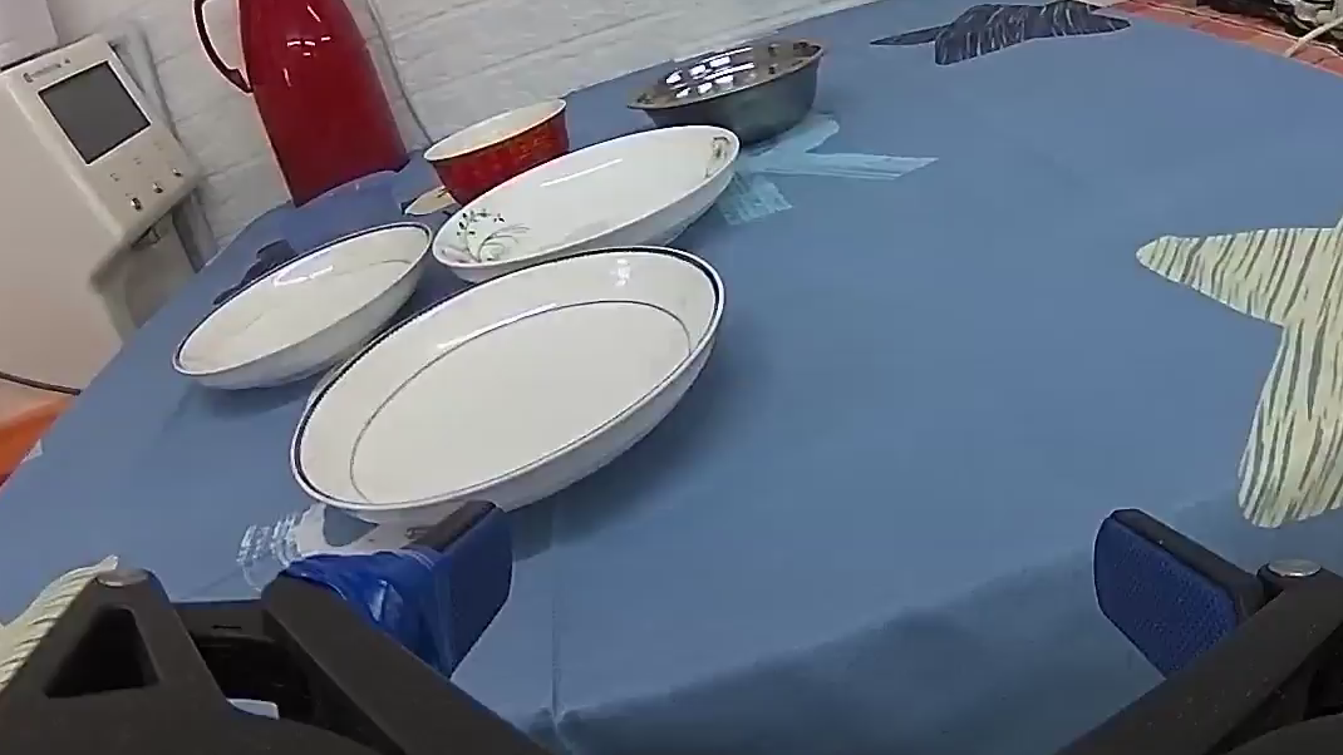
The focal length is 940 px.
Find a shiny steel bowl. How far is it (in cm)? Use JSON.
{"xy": [753, 90], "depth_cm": 57.4}
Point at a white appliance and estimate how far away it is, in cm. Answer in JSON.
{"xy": [14, 232], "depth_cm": 68.1}
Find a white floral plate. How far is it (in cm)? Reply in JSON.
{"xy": [565, 210], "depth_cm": 55.5}
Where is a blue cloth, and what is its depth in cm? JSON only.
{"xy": [845, 561], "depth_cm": 24.3}
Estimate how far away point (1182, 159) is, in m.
0.419
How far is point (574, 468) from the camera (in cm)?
27.5
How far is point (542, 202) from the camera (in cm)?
55.9
